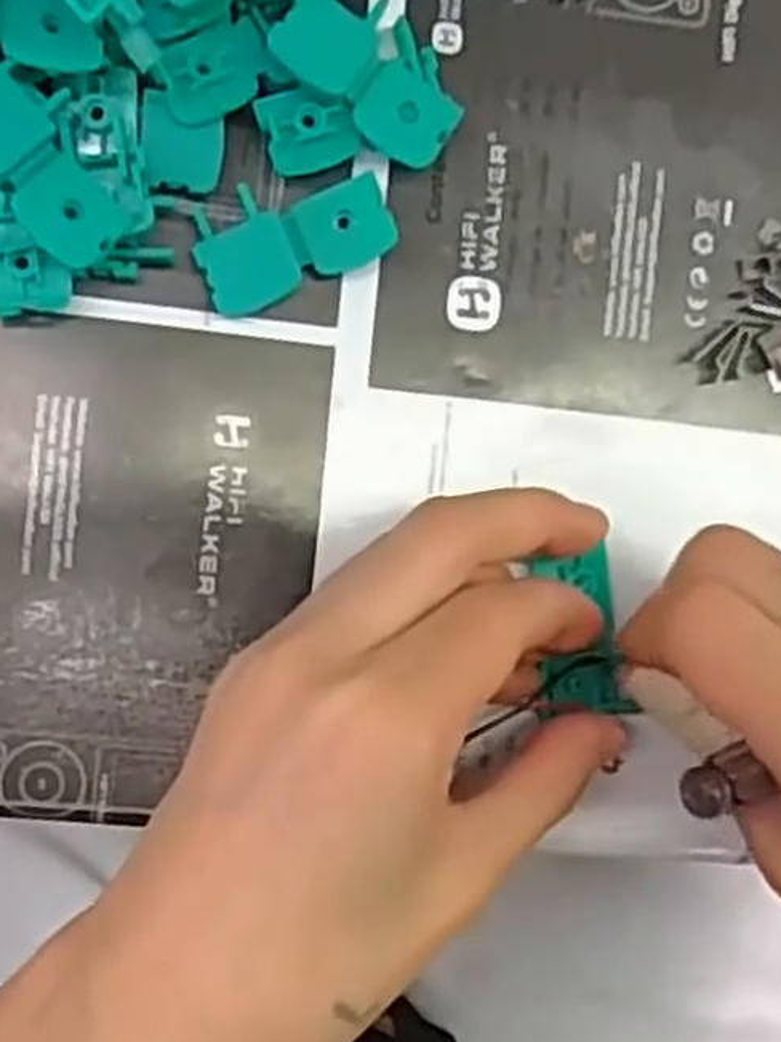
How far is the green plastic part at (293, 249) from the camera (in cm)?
26.2
